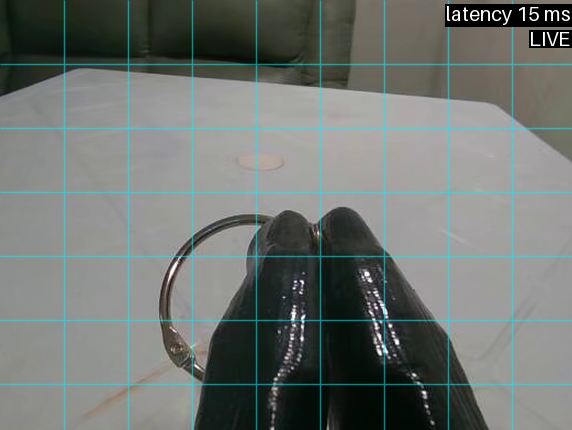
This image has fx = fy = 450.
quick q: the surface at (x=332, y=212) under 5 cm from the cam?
no
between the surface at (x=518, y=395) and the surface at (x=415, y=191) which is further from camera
That's the surface at (x=415, y=191).
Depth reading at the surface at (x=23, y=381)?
It's about 20.1 cm away.
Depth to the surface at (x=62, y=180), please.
About 39.1 cm from the camera.
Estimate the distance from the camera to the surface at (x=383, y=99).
Depth: 84.6 cm.
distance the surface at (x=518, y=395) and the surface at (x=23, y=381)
Close to 23.2 cm.
